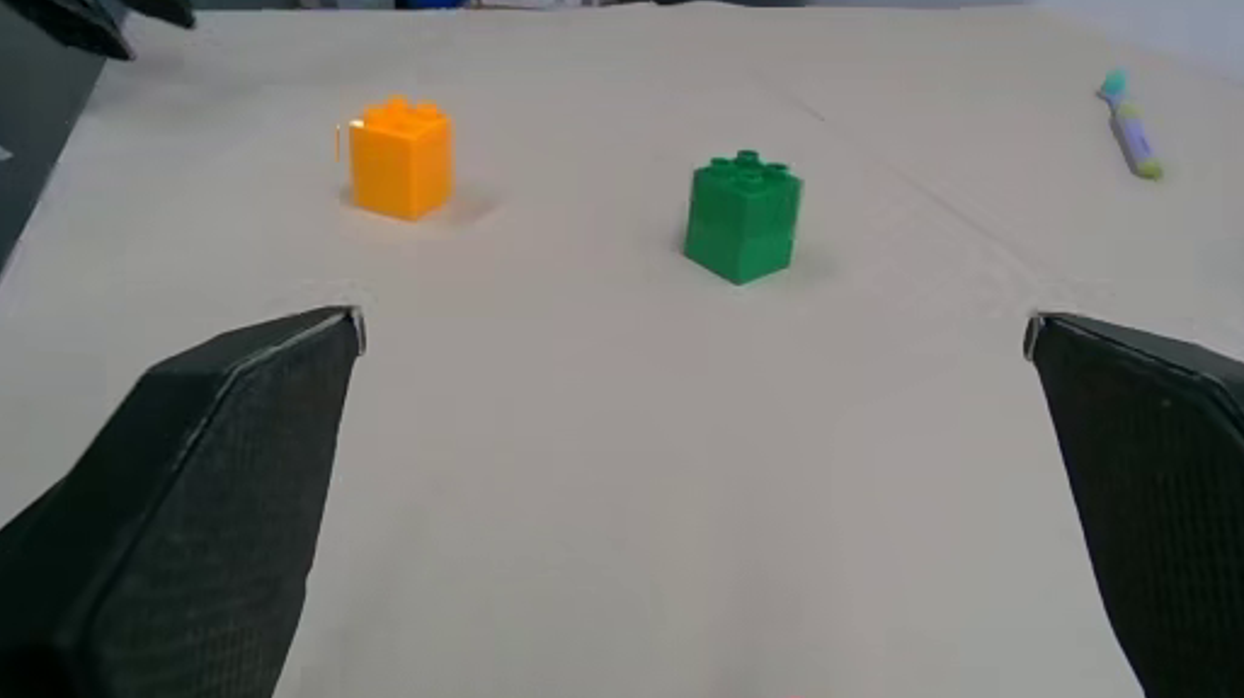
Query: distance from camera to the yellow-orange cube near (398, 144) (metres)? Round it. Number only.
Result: 0.39
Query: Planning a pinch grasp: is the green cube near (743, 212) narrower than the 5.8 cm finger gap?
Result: yep
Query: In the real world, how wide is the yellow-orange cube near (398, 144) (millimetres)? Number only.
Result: 41
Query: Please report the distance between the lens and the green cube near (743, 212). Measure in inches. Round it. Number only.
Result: 14
